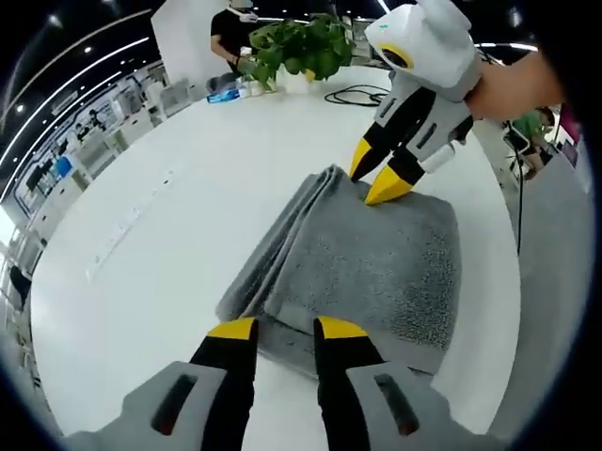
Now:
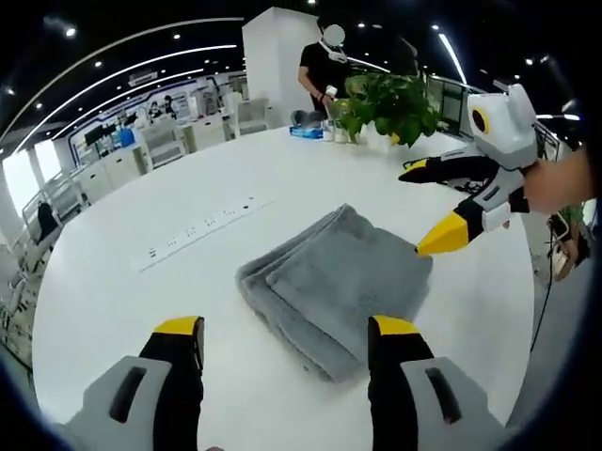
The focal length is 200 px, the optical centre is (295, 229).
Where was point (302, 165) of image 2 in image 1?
[218, 126]
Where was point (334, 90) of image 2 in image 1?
[248, 50]
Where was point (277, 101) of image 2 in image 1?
[198, 79]
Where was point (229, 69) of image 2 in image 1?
[147, 63]
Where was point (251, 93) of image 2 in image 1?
[171, 78]
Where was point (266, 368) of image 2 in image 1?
[202, 329]
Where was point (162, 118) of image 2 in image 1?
[91, 133]
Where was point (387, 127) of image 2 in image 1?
[298, 65]
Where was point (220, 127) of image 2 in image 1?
[148, 121]
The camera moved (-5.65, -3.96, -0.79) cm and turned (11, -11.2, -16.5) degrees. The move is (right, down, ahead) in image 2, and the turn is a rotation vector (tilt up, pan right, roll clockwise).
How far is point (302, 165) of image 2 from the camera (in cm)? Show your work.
Same point in image 1: (218, 126)
Lens distortion: too large to triangulate
Depth by eye ≈ 53.4 cm
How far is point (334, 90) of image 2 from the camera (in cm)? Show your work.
Same point in image 1: (248, 50)
Lens distortion: too large to triangulate
Depth by eye ≈ 109.9 cm
